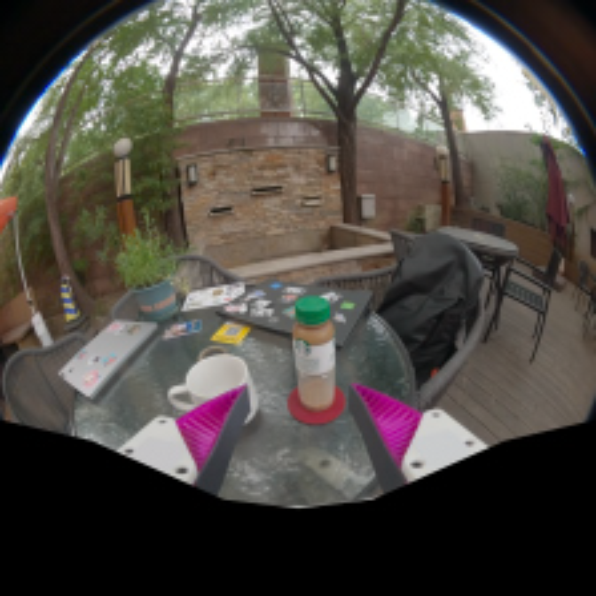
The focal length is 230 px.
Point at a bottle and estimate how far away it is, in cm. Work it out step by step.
Location: (312, 336)
Edge pixels: (294, 353), (333, 353)
Size in pixels = 333 − 294 = 39 px
Actual size ≈ 4.8 cm
Distance from the camera = focal length × actual size ÷ size in pixels = 230 × 4.8 ÷ 39 = 28.3 cm
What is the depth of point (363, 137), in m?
4.074
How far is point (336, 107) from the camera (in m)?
3.612
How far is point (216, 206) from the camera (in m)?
3.341
